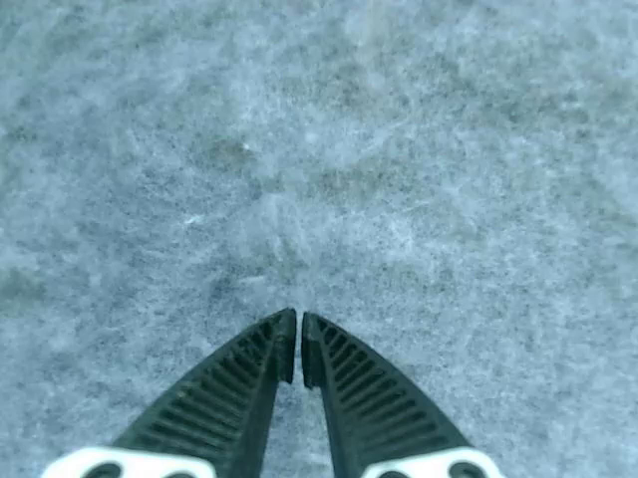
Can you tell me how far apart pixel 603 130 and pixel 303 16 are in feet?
0.33

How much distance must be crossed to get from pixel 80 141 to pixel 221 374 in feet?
0.32

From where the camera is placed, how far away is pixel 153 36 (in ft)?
0.50

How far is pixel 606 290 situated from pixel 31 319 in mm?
175

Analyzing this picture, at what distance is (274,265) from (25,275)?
7.9 centimetres

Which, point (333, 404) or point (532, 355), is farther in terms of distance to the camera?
point (532, 355)

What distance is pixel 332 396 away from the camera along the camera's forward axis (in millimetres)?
94

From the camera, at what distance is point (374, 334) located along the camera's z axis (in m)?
0.13

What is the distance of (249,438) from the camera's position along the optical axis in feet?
0.28

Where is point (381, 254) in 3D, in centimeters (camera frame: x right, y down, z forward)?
(1.6, 0.5, 13.7)

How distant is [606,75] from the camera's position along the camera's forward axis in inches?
5.51

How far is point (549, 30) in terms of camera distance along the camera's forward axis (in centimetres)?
14.3

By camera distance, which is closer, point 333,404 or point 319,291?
point 333,404

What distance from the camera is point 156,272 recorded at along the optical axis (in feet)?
0.46

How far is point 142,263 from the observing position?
142 mm

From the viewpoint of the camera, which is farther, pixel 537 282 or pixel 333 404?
pixel 537 282

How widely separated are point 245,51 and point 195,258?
0.07m

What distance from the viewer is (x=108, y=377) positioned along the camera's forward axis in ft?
0.45

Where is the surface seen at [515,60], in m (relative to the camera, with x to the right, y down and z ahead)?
(0.059, -0.057, 0.143)

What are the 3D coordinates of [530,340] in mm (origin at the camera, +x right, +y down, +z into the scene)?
(59, 29, 132)
